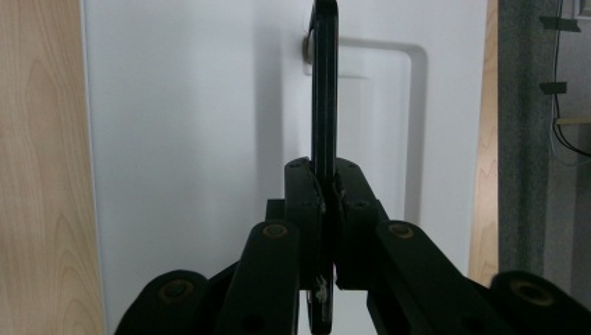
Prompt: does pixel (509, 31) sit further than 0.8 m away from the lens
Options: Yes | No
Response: Yes

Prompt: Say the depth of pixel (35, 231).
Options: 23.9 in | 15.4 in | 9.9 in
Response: 9.9 in

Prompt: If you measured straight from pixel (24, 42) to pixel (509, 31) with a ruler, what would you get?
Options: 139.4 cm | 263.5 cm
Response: 139.4 cm

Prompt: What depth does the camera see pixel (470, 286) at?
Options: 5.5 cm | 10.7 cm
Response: 5.5 cm

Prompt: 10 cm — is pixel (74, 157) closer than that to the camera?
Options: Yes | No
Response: No

